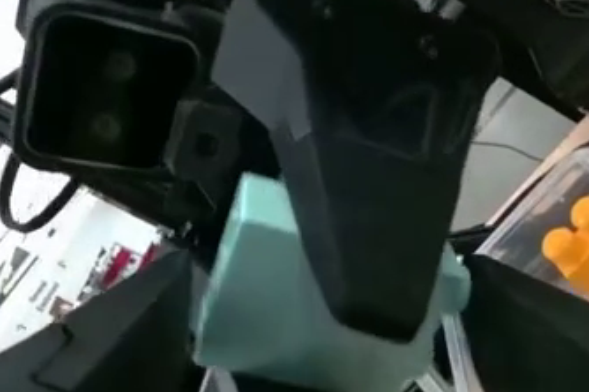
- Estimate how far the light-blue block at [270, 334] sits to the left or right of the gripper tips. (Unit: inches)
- left 0.4 in
